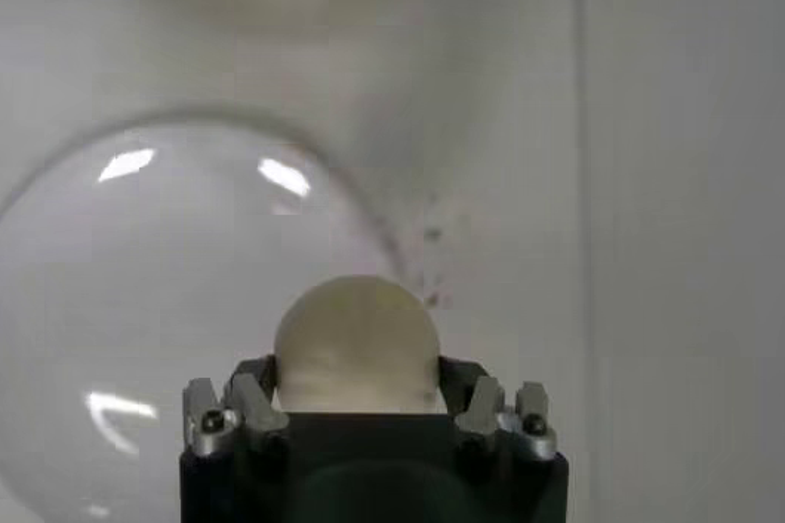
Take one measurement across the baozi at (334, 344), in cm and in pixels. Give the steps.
True size ≈ 7.4 cm
Edge pixels: (274, 344), (439, 344)
Apparent size = 439 - 274 = 165 px
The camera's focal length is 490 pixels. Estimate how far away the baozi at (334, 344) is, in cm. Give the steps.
Depth = focal length * true size / apparent size = 490 * 7.4 / 165 = 22.0 cm
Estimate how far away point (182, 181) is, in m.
0.38
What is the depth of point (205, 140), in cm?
37.7
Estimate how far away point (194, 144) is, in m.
0.38
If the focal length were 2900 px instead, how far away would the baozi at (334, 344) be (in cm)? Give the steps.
Depth = focal length * true size / apparent size = 2900 * 7.4 / 165 = 130.1 cm
